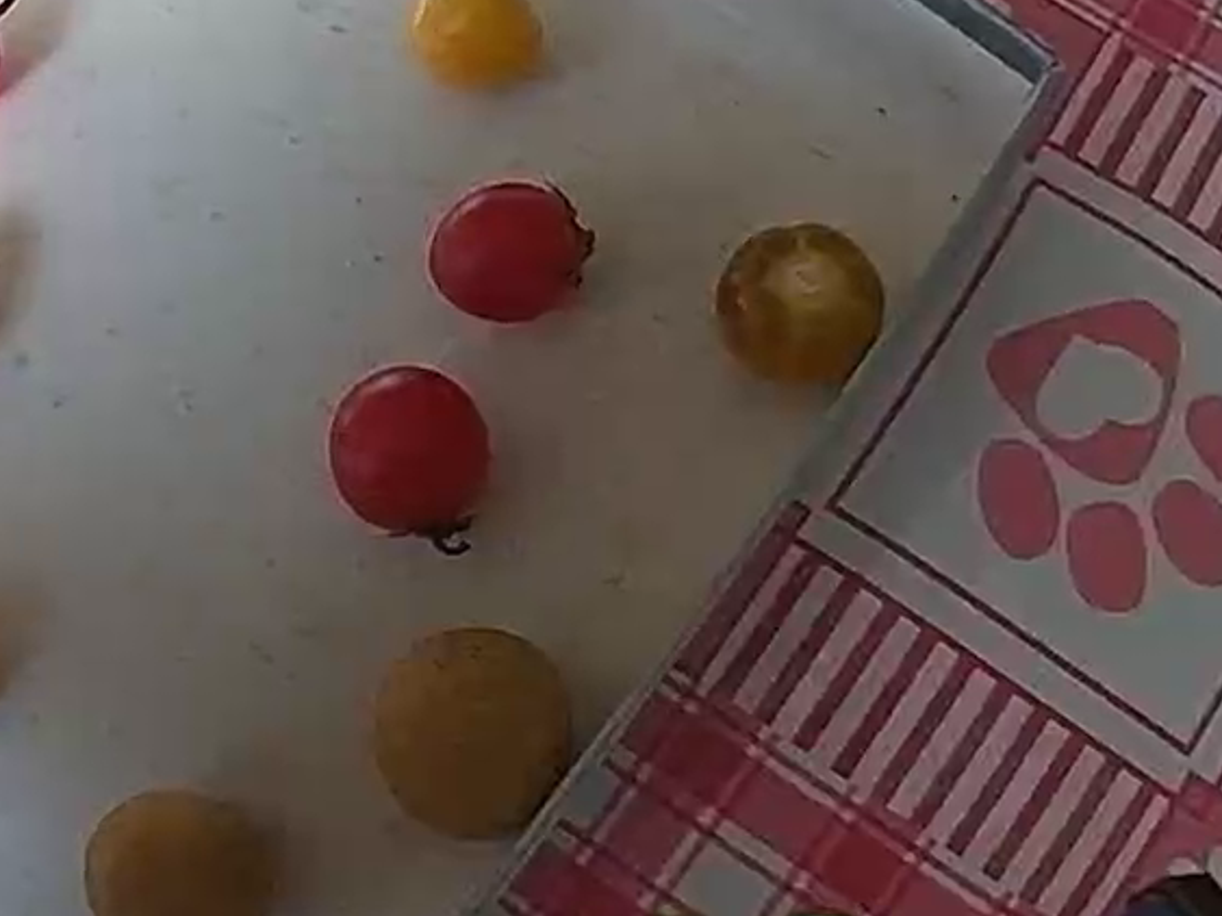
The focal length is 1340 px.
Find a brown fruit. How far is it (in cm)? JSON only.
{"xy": [476, 730], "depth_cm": 16.2}
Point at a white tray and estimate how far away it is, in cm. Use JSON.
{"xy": [174, 229], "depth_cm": 20.0}
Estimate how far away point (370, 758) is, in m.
0.18
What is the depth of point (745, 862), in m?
0.18
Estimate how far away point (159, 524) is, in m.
0.19
